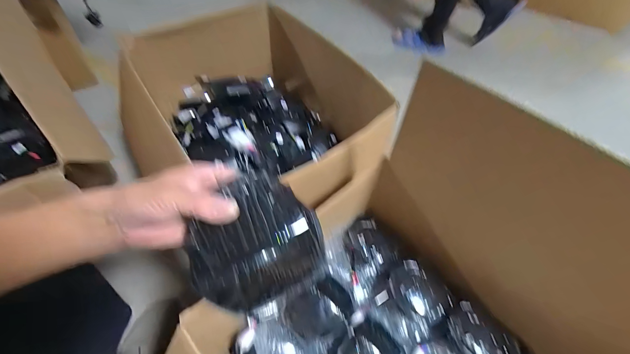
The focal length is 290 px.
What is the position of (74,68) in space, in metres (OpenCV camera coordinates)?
(-0.965, -0.436, 1.168)

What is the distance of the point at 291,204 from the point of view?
273 mm

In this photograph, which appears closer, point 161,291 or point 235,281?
point 235,281

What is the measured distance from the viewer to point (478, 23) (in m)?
1.42

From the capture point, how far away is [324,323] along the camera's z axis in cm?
52.9

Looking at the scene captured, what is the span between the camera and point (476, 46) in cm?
151.7

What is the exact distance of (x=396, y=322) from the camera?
58.0cm

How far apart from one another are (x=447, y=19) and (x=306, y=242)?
58.00 inches

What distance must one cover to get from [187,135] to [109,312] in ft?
1.74

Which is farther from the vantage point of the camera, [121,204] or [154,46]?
[154,46]

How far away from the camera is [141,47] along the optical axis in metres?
1.02

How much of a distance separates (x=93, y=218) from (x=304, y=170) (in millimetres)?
313

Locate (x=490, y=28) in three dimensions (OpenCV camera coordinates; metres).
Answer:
(0.875, -0.742, 1.454)

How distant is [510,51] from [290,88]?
4.067 ft

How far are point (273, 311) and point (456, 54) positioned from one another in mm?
1572

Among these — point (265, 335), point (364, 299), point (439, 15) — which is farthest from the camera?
point (439, 15)

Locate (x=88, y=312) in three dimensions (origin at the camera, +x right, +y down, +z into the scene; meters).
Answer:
(-0.310, 0.185, 0.397)

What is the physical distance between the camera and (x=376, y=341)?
54.8 centimetres

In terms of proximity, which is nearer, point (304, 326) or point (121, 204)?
point (121, 204)

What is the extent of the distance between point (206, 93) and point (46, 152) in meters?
0.44

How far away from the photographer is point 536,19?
138.1cm

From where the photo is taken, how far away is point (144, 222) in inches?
10.76

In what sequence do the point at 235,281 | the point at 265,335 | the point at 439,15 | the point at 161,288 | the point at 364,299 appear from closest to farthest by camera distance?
the point at 235,281
the point at 265,335
the point at 364,299
the point at 161,288
the point at 439,15
